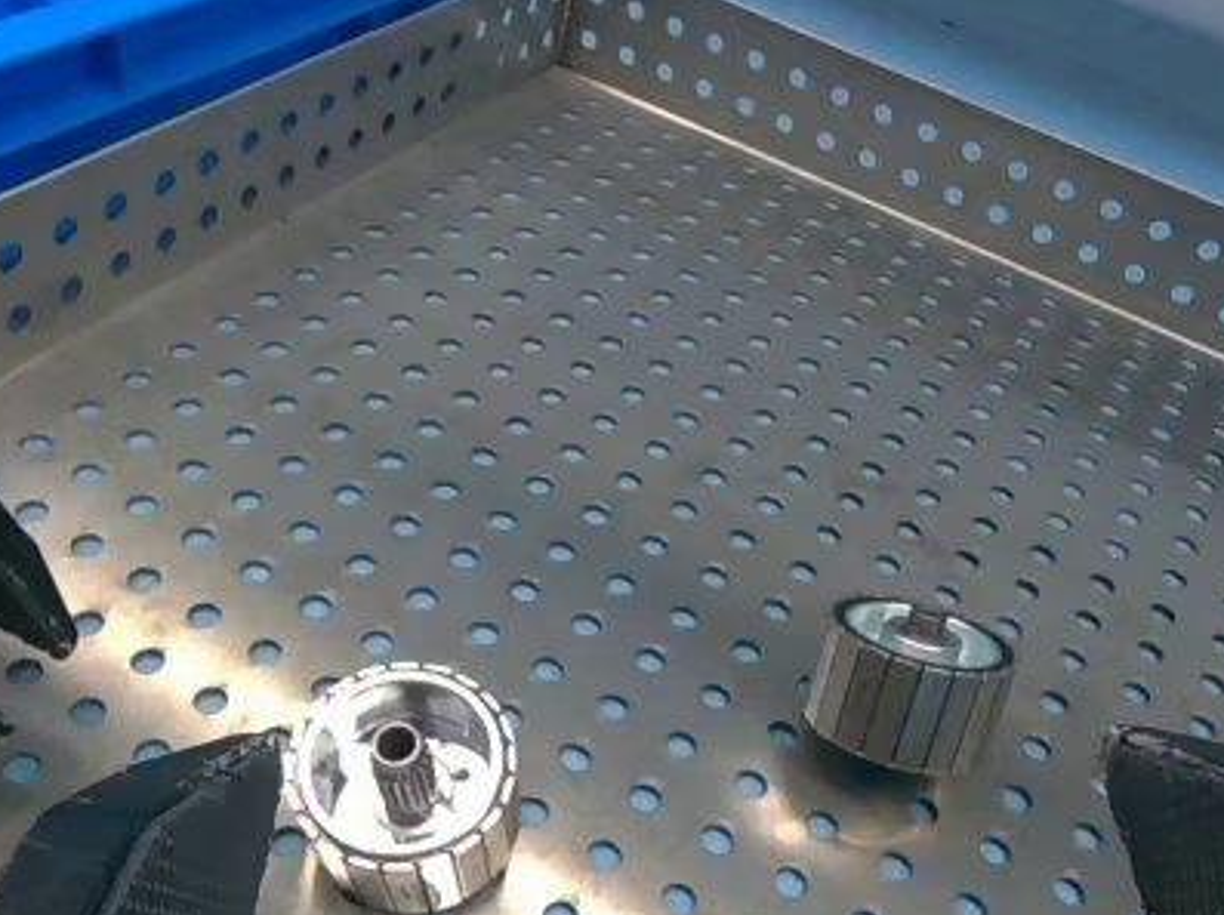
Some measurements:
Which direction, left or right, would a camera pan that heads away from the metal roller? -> left
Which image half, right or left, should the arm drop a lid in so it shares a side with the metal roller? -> right
